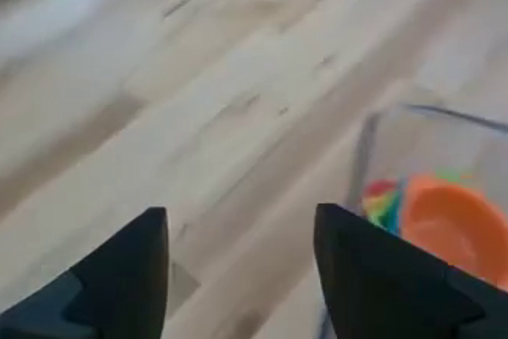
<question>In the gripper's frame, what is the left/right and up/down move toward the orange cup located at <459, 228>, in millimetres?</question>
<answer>It's 131 mm to the right and 79 mm down in the gripper's frame.</answer>
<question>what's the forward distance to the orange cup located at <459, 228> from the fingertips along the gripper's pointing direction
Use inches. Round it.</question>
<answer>I'd say 5 in.</answer>
